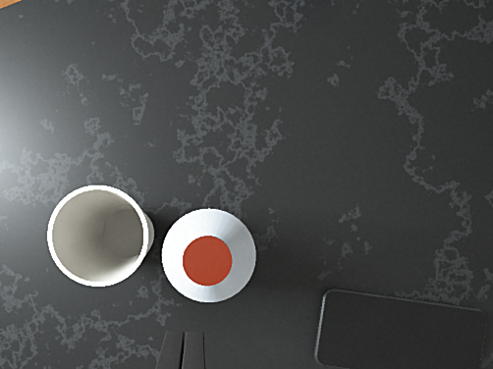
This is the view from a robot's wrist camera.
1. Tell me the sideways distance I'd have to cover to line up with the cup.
Left 9.7 cm
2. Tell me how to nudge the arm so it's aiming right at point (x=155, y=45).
Left 4.7 cm; up 11.3 cm
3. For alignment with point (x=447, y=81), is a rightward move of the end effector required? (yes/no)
Yes
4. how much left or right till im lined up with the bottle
Right 0.8 cm
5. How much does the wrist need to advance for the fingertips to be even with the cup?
20.1 cm
